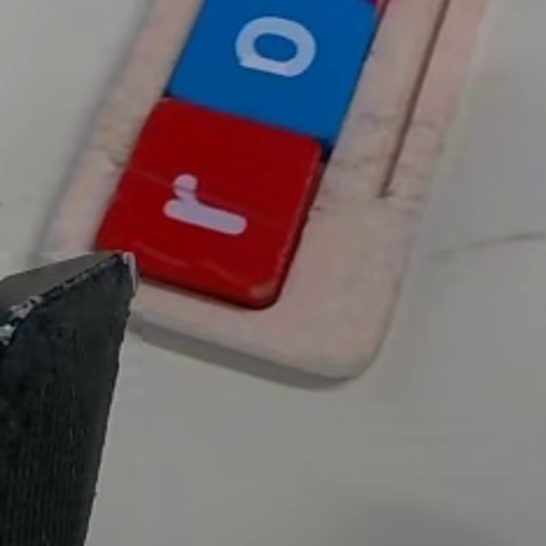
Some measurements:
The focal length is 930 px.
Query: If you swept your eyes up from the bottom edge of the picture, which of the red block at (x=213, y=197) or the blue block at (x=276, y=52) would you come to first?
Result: The red block.
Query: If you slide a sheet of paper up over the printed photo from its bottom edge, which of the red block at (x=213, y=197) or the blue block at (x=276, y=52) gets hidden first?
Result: The red block.
